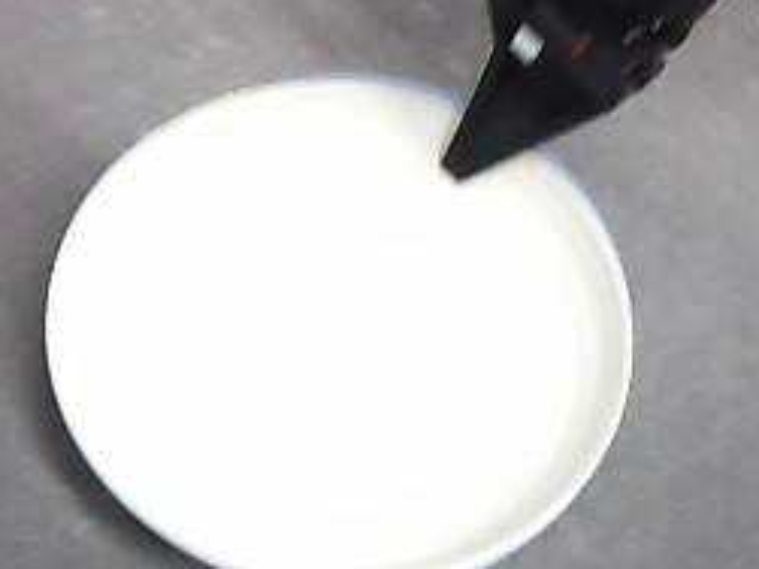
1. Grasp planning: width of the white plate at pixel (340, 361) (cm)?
~21.5 cm
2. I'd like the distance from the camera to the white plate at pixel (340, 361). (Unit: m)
~0.529 m
